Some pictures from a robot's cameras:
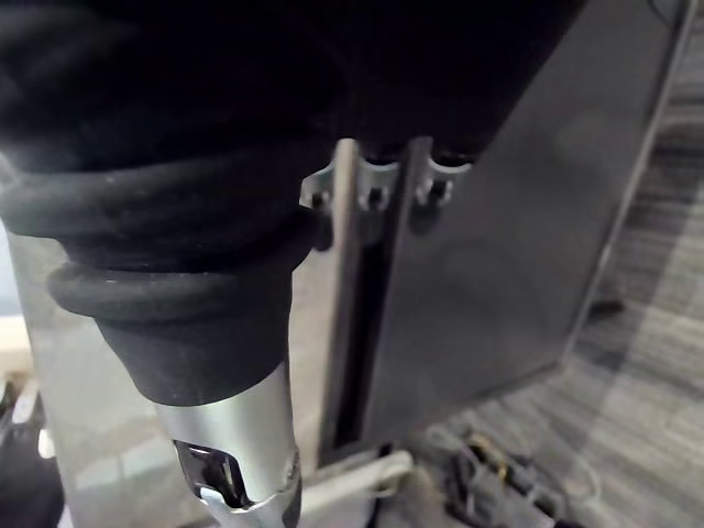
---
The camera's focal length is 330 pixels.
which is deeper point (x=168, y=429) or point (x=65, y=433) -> Looks like point (x=65, y=433).
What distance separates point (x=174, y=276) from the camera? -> It's roughly 5.8 cm from the lens.
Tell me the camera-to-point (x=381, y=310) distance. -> Maybe 24.5 cm.
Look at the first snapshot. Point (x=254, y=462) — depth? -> The depth is 8.0 cm.
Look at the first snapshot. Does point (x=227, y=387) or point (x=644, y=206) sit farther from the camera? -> Point (x=644, y=206), it's more distant.
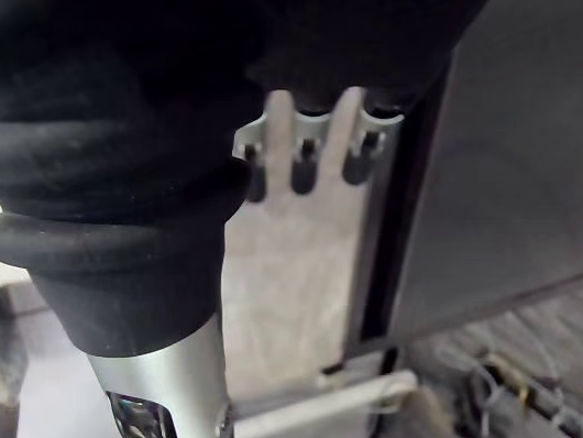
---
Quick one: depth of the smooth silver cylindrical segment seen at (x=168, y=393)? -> 7.5 cm.
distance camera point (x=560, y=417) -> Roughly 57.5 cm from the viewpoint.
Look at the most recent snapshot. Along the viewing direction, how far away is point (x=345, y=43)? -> It's roughly 6.8 cm from the lens.
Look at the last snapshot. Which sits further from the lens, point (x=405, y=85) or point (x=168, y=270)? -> Point (x=405, y=85) is the more distant one.
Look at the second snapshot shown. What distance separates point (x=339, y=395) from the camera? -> About 85.4 cm.
